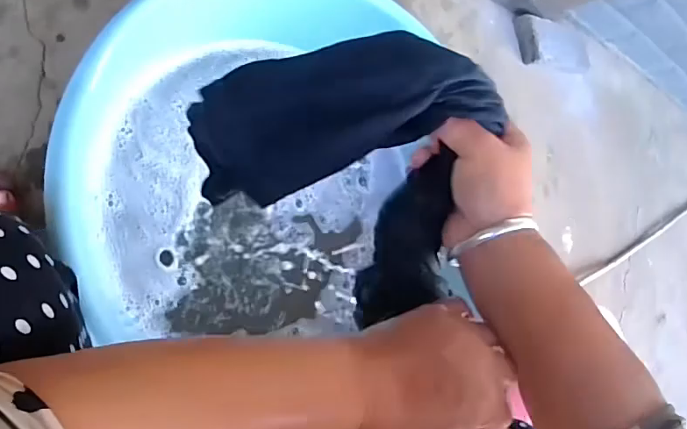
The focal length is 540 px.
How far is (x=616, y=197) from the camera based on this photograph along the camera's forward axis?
4.143ft

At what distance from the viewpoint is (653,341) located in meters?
1.354

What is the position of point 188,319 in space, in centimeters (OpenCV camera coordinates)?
(-18.3, 12.3, 61.3)

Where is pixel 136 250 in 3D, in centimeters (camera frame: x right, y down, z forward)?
(-23.6, 3.7, 58.9)

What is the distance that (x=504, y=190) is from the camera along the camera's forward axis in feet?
0.999

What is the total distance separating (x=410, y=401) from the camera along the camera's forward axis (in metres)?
0.256

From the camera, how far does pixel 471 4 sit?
104.4cm

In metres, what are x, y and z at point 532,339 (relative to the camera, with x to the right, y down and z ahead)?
(0.111, 0.067, 0.294)

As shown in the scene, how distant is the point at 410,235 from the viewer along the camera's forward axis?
0.349 metres

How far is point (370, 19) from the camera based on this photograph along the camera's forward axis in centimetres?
64.3

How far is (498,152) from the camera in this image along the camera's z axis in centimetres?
30.9

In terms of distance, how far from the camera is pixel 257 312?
0.664 metres
